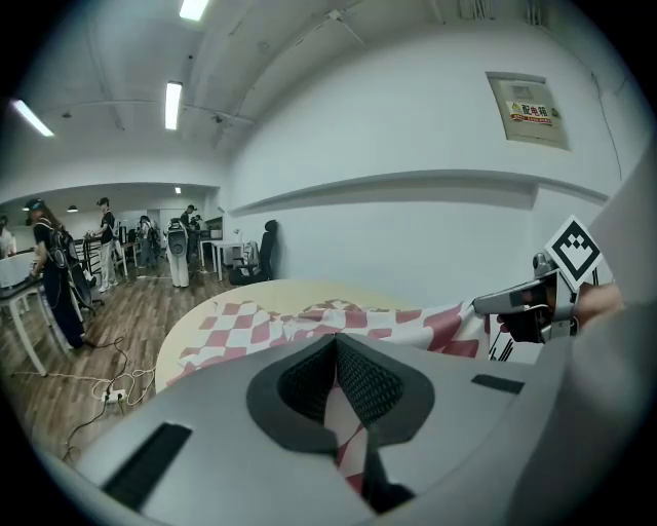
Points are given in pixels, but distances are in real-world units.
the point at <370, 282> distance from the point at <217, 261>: 3.62 meters.
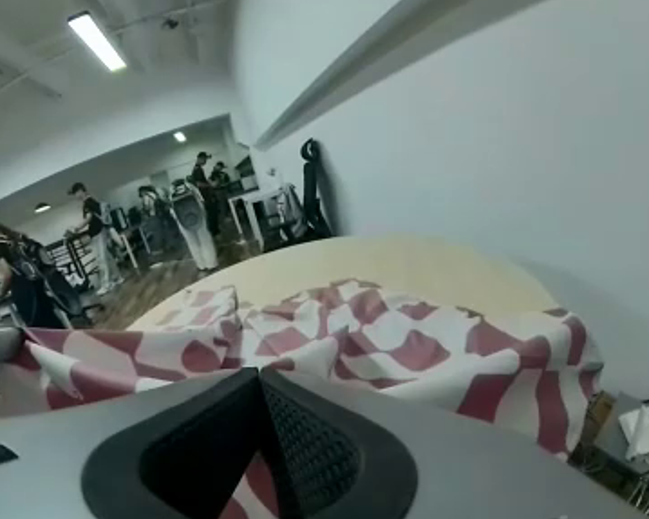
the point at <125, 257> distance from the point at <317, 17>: 5.03 meters.
